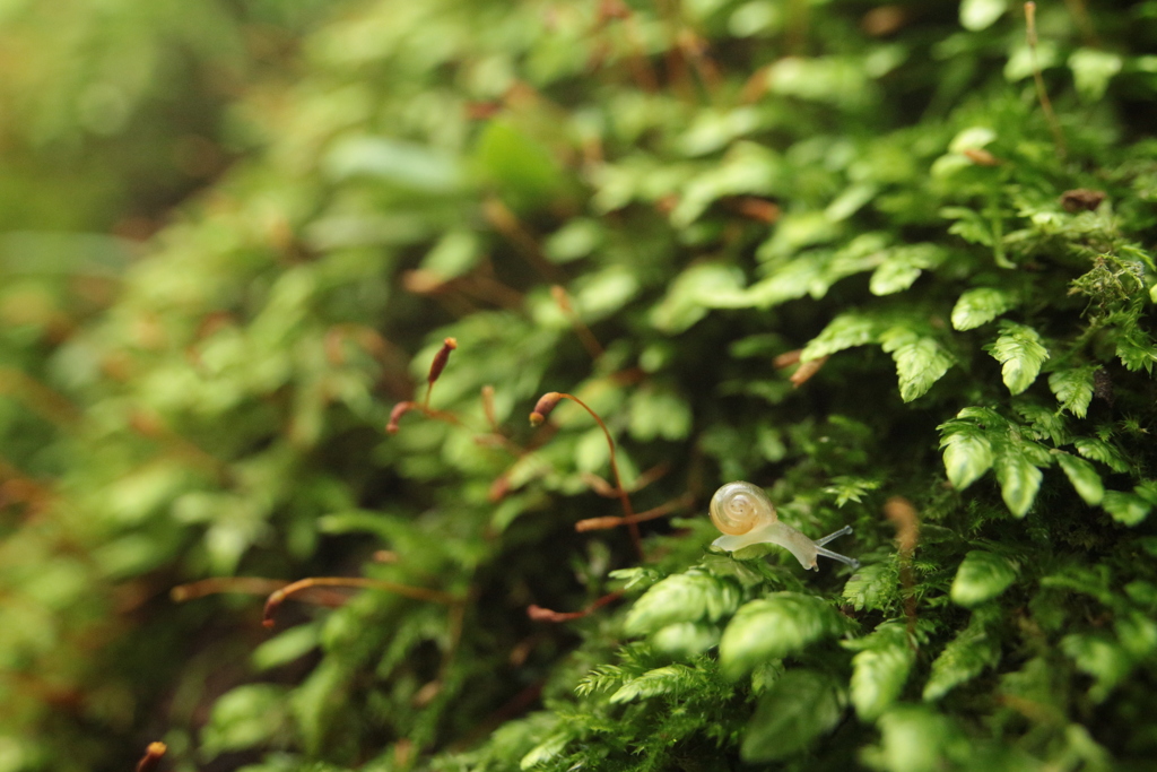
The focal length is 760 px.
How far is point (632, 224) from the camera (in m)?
0.053
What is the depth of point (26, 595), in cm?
5.7
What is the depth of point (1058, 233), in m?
0.036
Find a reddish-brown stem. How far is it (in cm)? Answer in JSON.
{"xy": [356, 583], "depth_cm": 4.0}
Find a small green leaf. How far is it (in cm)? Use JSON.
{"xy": [774, 630], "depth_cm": 2.8}
